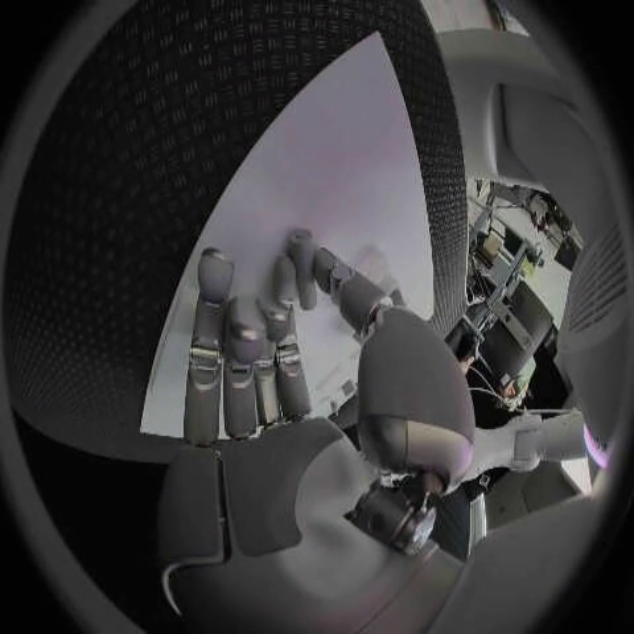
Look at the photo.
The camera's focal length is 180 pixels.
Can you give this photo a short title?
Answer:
Grey robot hand, wrist view
Estimate, in the real 3D scene, the distance from the spot at pixel (237, 248) to the point near (330, 172).
Answer:
A string stretched from the spot at pixel (237, 248) to the point near (330, 172) would measure 69mm.
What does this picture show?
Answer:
A fisheye view shows a grey robotic hand with jointed fingers in front of a pale, pointed panel bordered by a dark textured surface, with cluttered equipment off to the right.
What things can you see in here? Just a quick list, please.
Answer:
robot hand, pale panel, dark textured surface, cluttered background equipment
